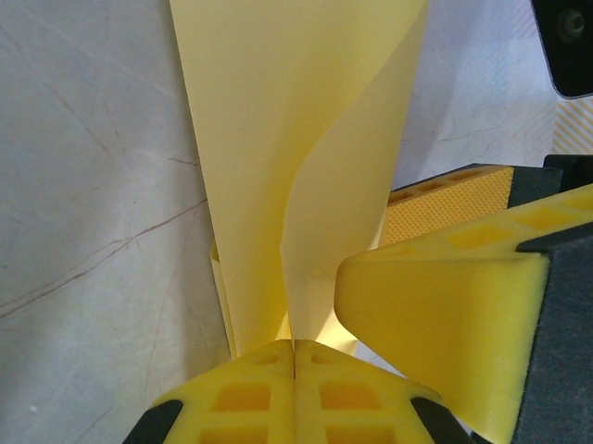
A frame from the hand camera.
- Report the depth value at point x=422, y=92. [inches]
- About 6.0 in
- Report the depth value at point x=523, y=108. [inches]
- About 12.2 in
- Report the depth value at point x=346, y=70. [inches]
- About 4.2 in
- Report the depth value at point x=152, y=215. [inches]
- About 2.7 in
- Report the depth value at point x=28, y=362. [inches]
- About 2.3 in
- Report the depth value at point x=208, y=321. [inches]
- About 3.3 in
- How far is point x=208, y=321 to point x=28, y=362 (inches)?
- About 1.4 in
